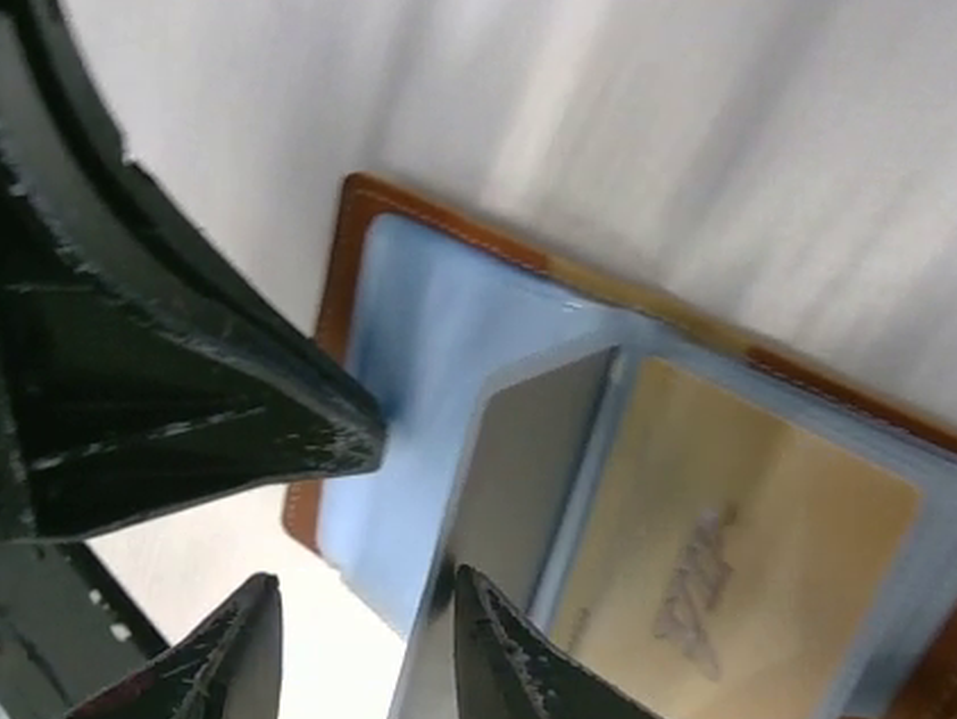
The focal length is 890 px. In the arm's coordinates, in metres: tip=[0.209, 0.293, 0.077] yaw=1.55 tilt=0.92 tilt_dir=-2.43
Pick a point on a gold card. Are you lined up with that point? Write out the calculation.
Gold card: at (742, 540)
Spot straight below the gripper: (563, 510)
Offset right in the image ≈ 0.044 m
Offset up in the image ≈ 0.006 m (as if seen from straight overhead; perspective puts the point's pixel below the landing spot)
Image right, in the arm's axes = (cos(yaw), sin(yaw)) = (cos(1.55), sin(1.55)) = (0.021, 1.000)
Image up, in the arm's axes = (-sin(yaw), cos(yaw)) = (-1.000, 0.021)
Move = offset right × image right + offset up × image up = 0.044 × (0.021, 1.000) + 0.006 × (-1.000, 0.021) = (-0.005, 0.044) m
Target = tip + move = (0.209, 0.293) + (-0.005, 0.044) = (0.204, 0.337) m
Length of the move = √((-0.005)² + 0.044²) = 0.044 m
Lined up (within 0.02 m)? 0.044 ≥ 0.02, so no
